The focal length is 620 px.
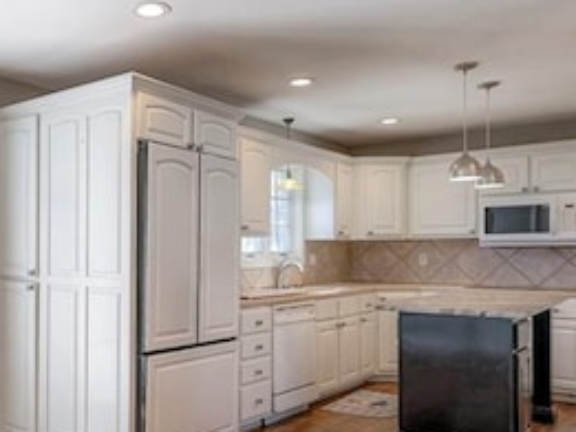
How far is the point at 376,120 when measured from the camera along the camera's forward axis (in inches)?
244

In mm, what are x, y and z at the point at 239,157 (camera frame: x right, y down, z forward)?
(-375, -412, 4493)

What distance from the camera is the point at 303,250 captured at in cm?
671

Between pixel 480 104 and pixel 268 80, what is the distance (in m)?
1.96

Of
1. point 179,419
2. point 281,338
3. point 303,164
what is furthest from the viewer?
point 303,164

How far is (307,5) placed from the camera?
10.6ft

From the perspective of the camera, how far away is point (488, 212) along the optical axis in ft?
21.3

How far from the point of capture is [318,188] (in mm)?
6747

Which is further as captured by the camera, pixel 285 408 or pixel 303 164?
pixel 303 164

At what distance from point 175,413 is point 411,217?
156 inches

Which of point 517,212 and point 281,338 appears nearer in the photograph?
point 281,338

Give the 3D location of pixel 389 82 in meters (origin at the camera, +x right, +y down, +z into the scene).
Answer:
(0.67, -0.95, 4.83)

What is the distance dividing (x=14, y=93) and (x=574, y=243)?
5035 mm

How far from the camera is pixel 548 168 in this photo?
6332 mm

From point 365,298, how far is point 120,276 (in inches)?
137

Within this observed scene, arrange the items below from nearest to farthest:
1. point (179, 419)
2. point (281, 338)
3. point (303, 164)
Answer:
point (179, 419)
point (281, 338)
point (303, 164)

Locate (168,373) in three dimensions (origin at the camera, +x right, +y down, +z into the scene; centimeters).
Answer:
(-72, 95, 363)

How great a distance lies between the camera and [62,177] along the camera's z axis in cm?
370

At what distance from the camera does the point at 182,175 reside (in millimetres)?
3793

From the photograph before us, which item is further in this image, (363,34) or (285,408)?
(285,408)

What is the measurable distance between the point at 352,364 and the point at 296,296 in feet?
3.83

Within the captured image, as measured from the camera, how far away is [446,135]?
7.09 metres

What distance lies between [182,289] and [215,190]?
28.5 inches
